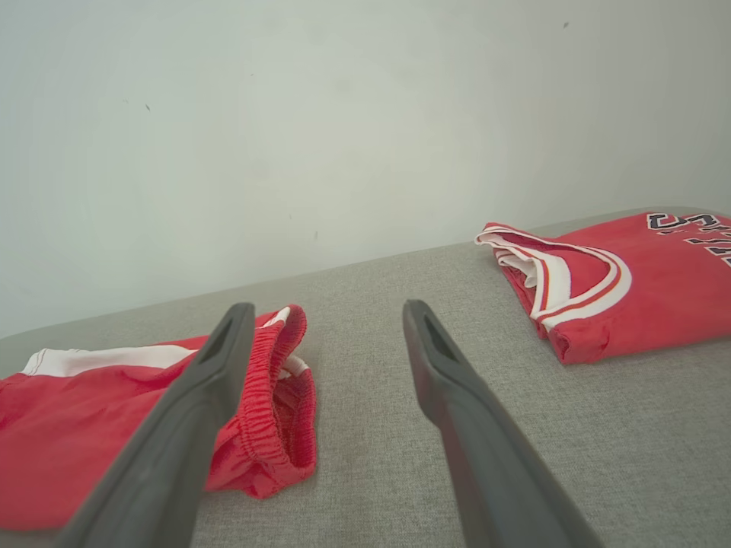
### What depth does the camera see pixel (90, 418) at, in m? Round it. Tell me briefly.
Seen from the camera, pixel (90, 418) lies at a depth of 0.23 metres.

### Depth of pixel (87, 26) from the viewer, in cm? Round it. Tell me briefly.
Pixel (87, 26) is at a depth of 50 centimetres.

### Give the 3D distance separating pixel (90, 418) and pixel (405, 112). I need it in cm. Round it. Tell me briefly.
Pixel (405, 112) lies at a distance from pixel (90, 418) of about 52 centimetres.

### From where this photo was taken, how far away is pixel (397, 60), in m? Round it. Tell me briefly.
Pixel (397, 60) appears at a camera distance of 0.52 metres.

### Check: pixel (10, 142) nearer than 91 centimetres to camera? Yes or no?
Yes.

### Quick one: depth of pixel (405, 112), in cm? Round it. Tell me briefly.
In camera coordinates, pixel (405, 112) has a depth of 55 centimetres.

